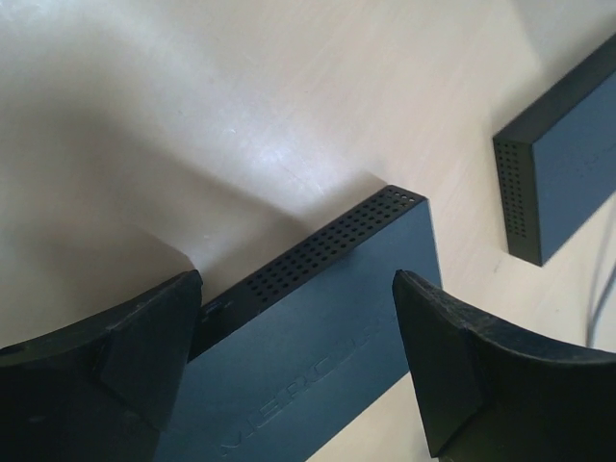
Operator: Between pixel (461, 205) and pixel (32, 297), which is nearer the lens?
Robot: The nearer one is pixel (32, 297).
Operator: Tell me how far into the scene pixel (290, 372) sits, measured from the camera. A rough figure will do.
Robot: 16 cm or so.
Operator: How far from the camera would you say pixel (29, 206) is? A rough figure will do.
Robot: About 11 cm.
Operator: What distance separates pixel (105, 447) from the camera? A rough figure will do.
Robot: It's about 8 cm away.
Operator: How far does pixel (91, 77) lie from the point of view of this shot? A rough figure will do.
Robot: I'd estimate 11 cm.
Operator: Quick one: depth of pixel (228, 283)? A rough figure will do.
Robot: Approximately 16 cm.
Operator: Distance of pixel (29, 206) relative to pixel (32, 297)? A rough figure will do.
Robot: About 3 cm.
Operator: Tell me the distance between pixel (290, 372) and pixel (105, 447). A rough figure will do.
Robot: Close to 8 cm.
